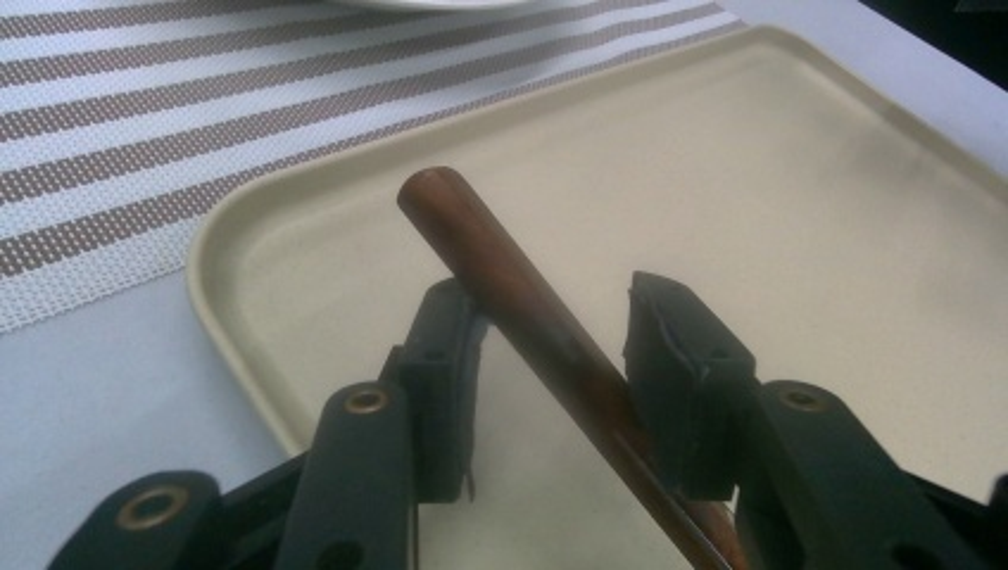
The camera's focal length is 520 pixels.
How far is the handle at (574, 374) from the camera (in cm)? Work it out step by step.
Physical size ≈ 1.2 cm
Edges: (552, 393), (602, 353)
Size in the image = √((602 − 552)² + (393 − 353)²) = 64 px
Distance from the camera = focal length × physical size / size in the image = 520 × 1.2 / 64 = 9.8 cm
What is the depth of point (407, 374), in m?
0.073
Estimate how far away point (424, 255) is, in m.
0.156
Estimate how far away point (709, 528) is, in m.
0.088
